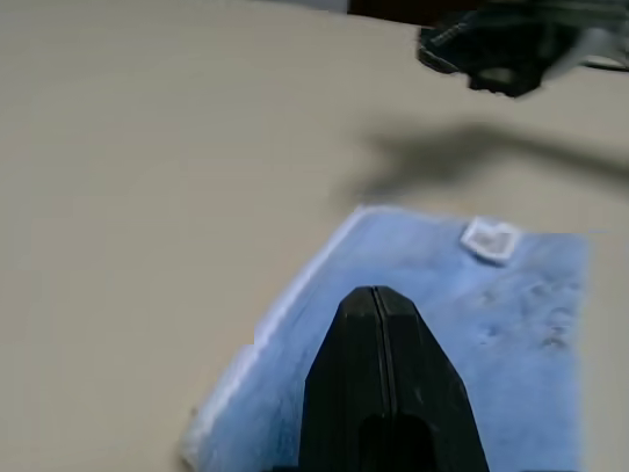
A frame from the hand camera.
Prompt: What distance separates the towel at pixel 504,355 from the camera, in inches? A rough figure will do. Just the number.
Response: 7

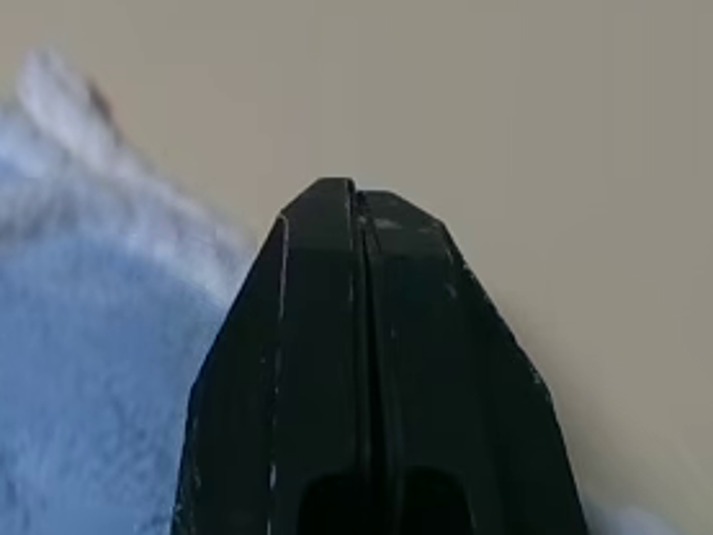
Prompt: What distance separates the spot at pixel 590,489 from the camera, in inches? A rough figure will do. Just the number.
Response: 5

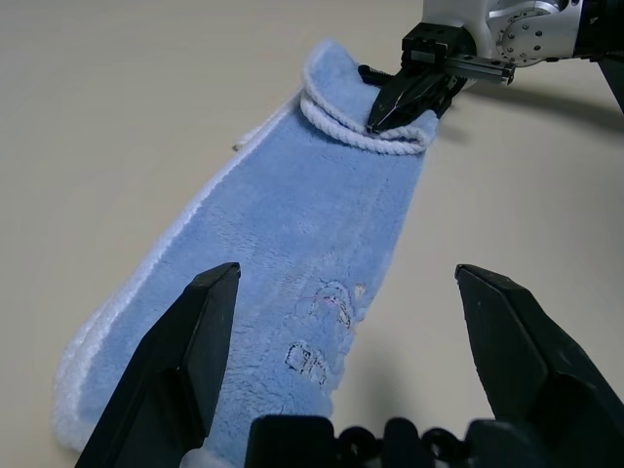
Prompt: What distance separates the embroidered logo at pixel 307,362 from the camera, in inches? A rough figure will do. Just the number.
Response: 6

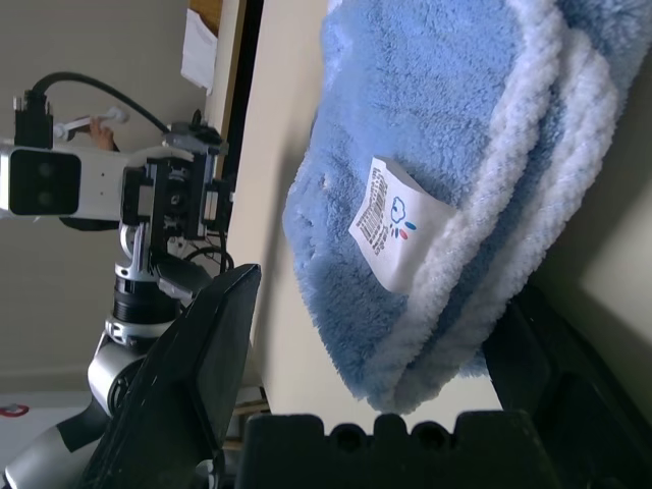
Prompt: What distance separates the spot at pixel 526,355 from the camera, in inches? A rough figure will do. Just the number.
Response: 3

